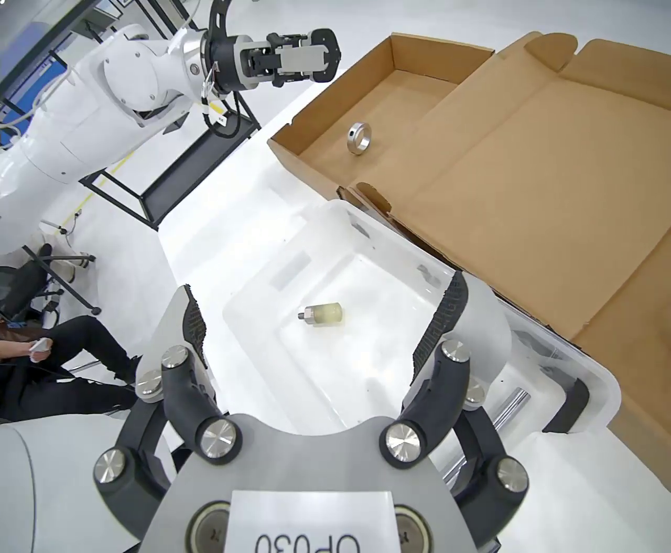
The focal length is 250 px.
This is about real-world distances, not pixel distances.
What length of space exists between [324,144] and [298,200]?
0.136 meters

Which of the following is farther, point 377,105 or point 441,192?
point 377,105

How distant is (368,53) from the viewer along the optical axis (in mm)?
461

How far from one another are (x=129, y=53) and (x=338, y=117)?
0.359 meters

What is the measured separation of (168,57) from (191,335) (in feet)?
1.071

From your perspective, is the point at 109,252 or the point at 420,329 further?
the point at 109,252

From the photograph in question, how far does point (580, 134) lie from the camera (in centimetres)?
25.9

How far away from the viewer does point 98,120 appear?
0.285 m

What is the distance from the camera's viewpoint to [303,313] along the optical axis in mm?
350

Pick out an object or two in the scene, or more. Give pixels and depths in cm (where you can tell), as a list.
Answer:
- black clip (571, 405): 16.6 cm
- silver ring (359, 137)
- metal rod (511, 403): 23.5 cm

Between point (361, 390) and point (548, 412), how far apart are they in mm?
185

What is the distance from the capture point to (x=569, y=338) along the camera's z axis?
193 mm

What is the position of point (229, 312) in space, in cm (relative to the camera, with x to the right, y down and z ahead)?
(-10.5, 4.7, 29.6)

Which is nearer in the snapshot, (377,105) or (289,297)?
(289,297)

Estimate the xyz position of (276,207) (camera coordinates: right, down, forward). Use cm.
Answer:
(-8.5, -12.0, 48.0)

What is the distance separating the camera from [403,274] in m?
0.310

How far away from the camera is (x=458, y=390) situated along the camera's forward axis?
2.74 inches

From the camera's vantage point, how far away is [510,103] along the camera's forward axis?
31.6 cm
